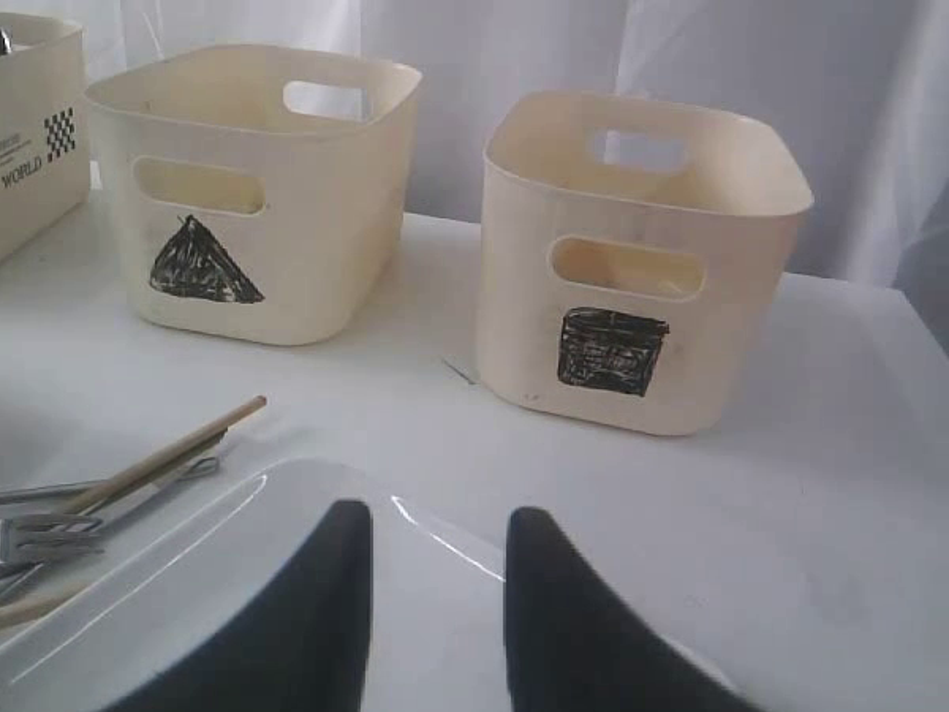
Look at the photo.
### To line up sideways with the large white square plate at <207, 554>, should the gripper move to the left or to the right?
A) left
B) right
A)

### Gripper should approach the square-marked tub at <633, 208>. Up or down in the image?
A) down
B) up
B)

### If we drive the gripper forward 10 centimetres, do the fingertips go past the point where they'd be even with the square-marked tub at <633, 208>?
A) No
B) Yes
A)

### To back off from the square-marked tub at <633, 208>, should the gripper slide right or left?
A) right
B) left
B)

